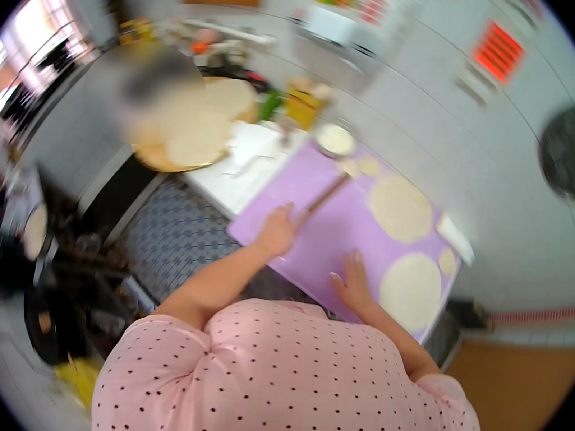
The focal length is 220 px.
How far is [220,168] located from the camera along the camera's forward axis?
0.630 metres

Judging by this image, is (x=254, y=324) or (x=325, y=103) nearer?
(x=254, y=324)

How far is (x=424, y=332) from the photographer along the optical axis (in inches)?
21.33

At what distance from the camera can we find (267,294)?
1268 millimetres

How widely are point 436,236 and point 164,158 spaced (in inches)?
37.25

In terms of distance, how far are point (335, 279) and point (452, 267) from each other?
507 mm

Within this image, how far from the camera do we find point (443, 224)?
24.76 inches

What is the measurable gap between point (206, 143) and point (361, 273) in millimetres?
571

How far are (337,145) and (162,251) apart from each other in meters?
1.257

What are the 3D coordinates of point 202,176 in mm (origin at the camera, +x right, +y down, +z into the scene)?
(-257, -117, 631)

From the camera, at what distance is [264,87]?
0.738 metres

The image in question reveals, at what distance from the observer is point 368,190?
65.8 cm

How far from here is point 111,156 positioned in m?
1.259

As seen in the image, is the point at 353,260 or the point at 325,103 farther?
the point at 325,103

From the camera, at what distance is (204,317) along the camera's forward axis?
0.282 m

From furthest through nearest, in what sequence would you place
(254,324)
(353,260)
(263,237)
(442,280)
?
1. (442,280)
2. (353,260)
3. (263,237)
4. (254,324)

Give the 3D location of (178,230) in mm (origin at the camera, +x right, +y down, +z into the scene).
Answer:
(-721, 103, 1347)

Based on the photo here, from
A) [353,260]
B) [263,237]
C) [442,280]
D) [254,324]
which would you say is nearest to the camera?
[254,324]

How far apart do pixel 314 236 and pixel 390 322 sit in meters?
0.311

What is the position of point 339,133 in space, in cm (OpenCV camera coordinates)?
(17.0, -26.9, 68.0)

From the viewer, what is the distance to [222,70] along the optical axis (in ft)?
2.537

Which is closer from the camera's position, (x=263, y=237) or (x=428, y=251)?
(x=263, y=237)

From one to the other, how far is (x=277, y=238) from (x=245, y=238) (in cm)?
14.5
